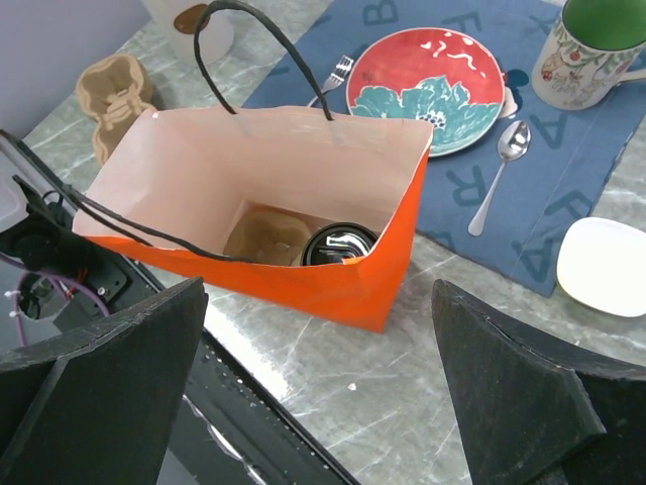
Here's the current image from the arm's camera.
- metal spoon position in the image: <500, 172>
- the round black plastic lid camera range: 40.0 centimetres
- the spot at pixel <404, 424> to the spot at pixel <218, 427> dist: 22.2 centimetres
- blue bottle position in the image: can't see any blue bottle
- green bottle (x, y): not in view
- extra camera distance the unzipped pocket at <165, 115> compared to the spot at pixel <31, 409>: no unzipped pocket in view
